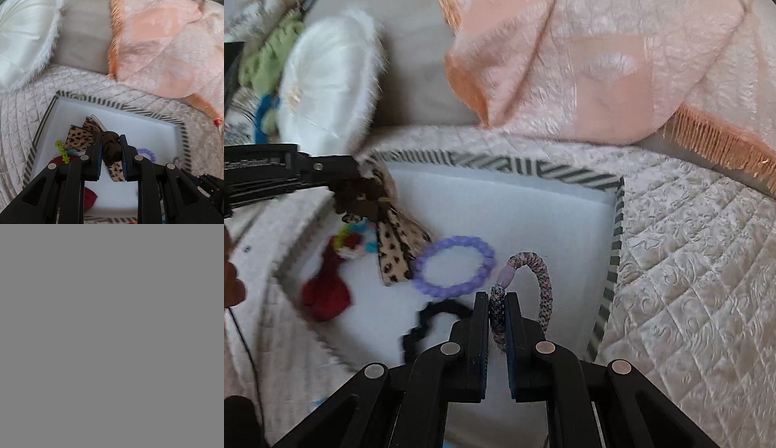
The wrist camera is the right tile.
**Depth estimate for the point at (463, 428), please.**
12.0 centimetres

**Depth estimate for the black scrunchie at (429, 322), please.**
16.7 centimetres

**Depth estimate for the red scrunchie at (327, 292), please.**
19.6 centimetres

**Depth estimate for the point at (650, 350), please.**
13.4 centimetres

